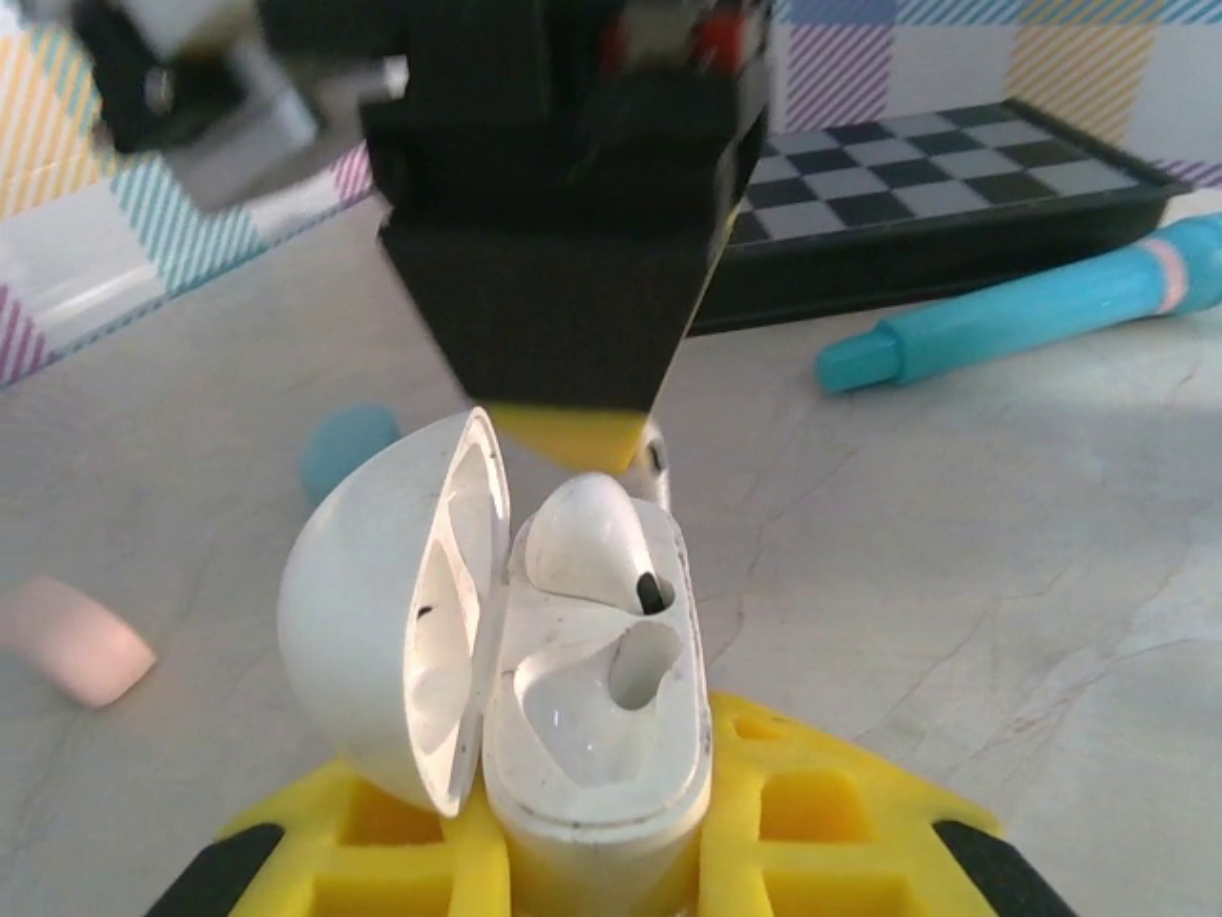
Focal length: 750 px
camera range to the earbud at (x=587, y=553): 0.078 meters
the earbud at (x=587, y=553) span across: 0.013 meters
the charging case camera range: 0.067 meters
